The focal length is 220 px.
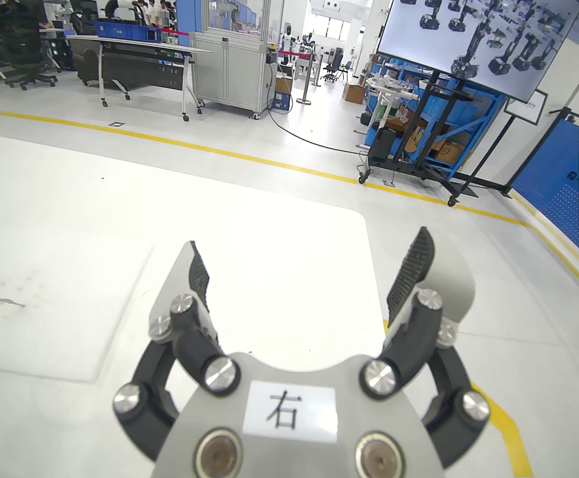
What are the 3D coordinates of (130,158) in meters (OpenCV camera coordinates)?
(-1.497, -0.614, 1.844)

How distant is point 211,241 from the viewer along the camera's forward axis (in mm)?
368

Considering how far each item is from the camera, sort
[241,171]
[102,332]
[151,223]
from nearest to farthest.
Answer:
[102,332], [151,223], [241,171]

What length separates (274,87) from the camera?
11.154 ft

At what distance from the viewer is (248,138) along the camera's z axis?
2517mm

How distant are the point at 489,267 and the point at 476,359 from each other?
775 millimetres

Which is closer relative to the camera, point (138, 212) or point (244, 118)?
point (138, 212)

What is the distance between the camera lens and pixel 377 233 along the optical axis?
1.548 metres

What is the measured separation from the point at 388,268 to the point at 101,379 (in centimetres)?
136.1

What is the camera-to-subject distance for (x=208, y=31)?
2.406 metres

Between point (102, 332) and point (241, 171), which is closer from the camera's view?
point (102, 332)

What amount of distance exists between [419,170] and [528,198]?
1517 mm

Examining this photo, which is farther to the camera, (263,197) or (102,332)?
(263,197)

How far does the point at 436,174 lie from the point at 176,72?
10.101ft

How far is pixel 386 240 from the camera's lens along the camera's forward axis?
1512 mm

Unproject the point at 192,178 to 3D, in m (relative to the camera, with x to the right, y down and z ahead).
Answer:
(-0.240, -0.114, 0.496)

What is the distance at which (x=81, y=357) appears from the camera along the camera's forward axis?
216mm

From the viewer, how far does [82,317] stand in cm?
24.6

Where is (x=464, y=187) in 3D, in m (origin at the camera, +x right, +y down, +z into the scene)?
(1.710, -0.397, 2.151)

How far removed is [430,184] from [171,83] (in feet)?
10.340

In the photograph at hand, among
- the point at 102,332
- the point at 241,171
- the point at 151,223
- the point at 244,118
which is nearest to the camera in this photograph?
the point at 102,332

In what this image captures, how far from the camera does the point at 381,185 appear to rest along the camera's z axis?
2.109 meters

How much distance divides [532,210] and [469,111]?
128.5cm
